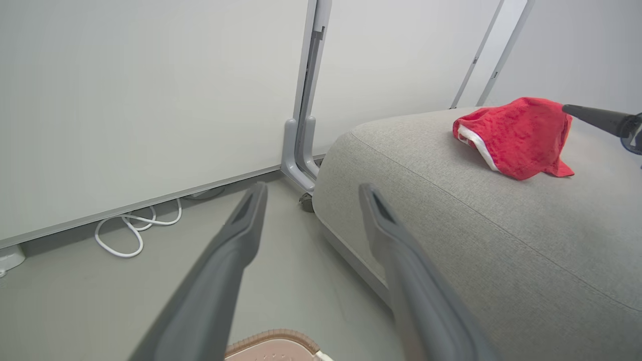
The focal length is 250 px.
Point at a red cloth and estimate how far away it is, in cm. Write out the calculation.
Pixel: (522, 128)
Edges: (510, 103), (516, 179)
Size in pixels = √((516 - 510)² + (179 - 103)²) = 76 px
True size ≈ 12.3 cm
Distance = focal length · true size / size in pixels = 250 · 12.3 / 76 = 40.5 cm
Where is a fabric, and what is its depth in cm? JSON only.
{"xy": [531, 243], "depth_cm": 30.0}
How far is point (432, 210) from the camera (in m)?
0.372
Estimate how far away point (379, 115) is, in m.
1.049
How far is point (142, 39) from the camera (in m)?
0.430
